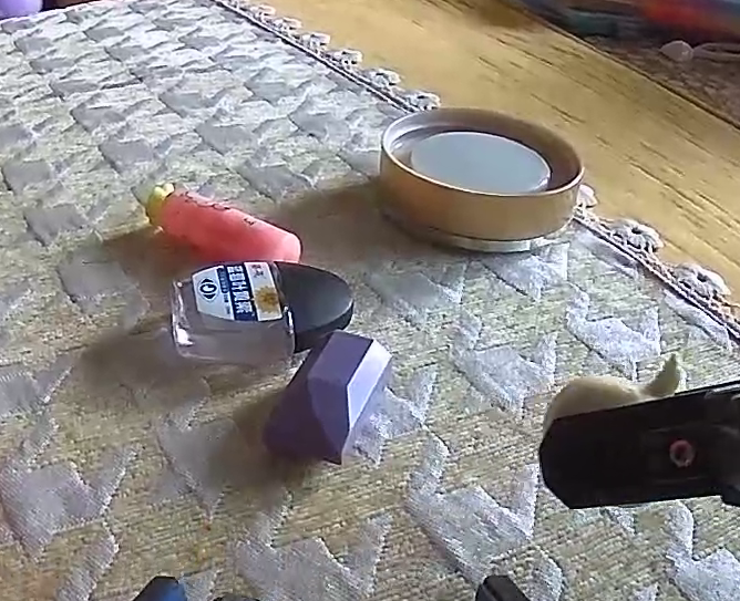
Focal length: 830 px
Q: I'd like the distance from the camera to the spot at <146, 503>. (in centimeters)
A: 18.8
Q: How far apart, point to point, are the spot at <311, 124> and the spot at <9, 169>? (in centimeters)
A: 13.5
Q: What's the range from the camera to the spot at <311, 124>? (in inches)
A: 14.6
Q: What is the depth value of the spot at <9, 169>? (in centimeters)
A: 32.2
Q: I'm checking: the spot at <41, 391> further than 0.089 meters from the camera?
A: Yes
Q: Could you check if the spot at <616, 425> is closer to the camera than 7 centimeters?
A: No
